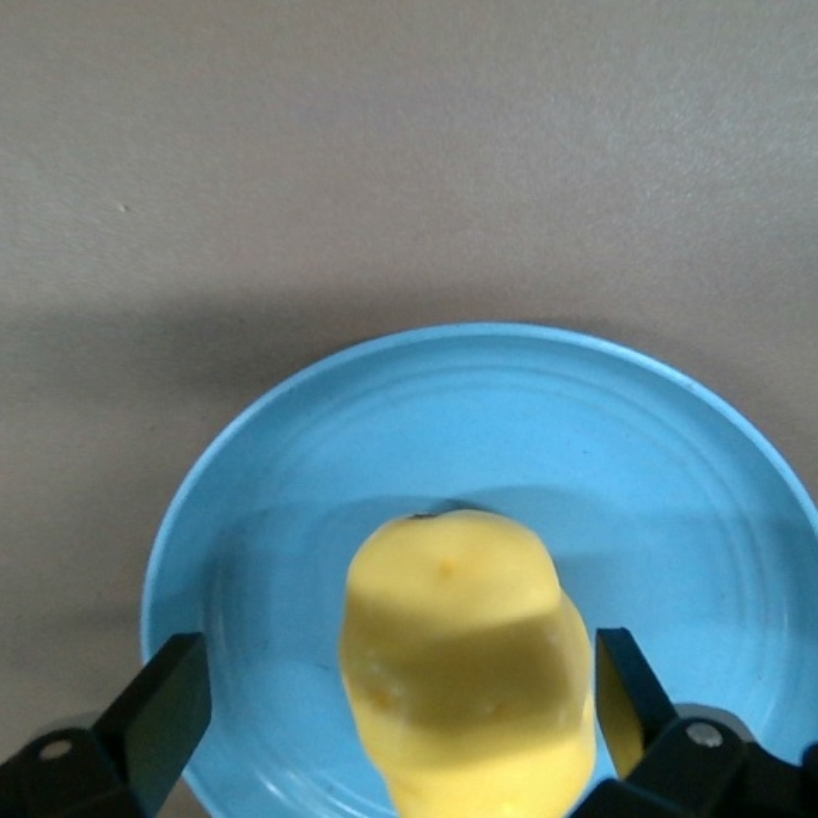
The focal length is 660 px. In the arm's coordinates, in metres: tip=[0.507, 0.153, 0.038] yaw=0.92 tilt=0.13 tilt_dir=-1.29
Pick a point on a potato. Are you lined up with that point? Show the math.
Potato: at (469, 665)
Going straight down, the gripper lands at: (403, 651)
Error right in the picture ≈ 0.017 m
Error up in the picture ≈ 0.006 m, after correcting for the viewing angle (in raw pixels, the point is below the landing spot)
Picture right, in the arm's axes = (cos(yaw), sin(yaw)) = (cos(0.92), sin(0.92)) = (0.606, 0.796)
Picture up, in the arm's axes = (-sin(yaw), cos(yaw)) = (-0.796, 0.606)
Move = error right × picture right + error up × picture up = 0.017 × (0.606, 0.796) + 0.006 × (-0.796, 0.606) = (0.006, 0.017) m
Goal = tip + move = (0.507, 0.153) + (0.006, 0.017) = (0.513, 0.170) m
Distance to move = √(0.006² + 0.017²) = 0.018 m
Lined up (within 0.02 m)? 0.018 < 0.02, so yes
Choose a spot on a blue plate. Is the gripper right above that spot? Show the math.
Blue plate: at (716, 495)
Going straight down, the gripper lands at: (403, 651)
Error right in the picture ≈ 0.083 m
Error up in the picture ≈ 0.033 m
Picture right, in the arm's axes = (cos(yaw), sin(yaw)) = (cos(0.92), sin(0.92)) = (0.606, 0.796)
Picture up, in the arm's axes = (-sin(yaw), cos(yaw)) = (-0.796, 0.606)
Move = error right × picture right + error up × picture up = 0.083 × (0.606, 0.796) + 0.033 × (-0.796, 0.606) = (0.024, 0.086) m
Goal = tip + move = (0.507, 0.153) + (0.024, 0.086) = (0.531, 0.239) m
Distance to move = √(0.024² + 0.086²) = 0.089 m
Lined up (within 0.02 m)? 0.089 ≥ 0.02, so no
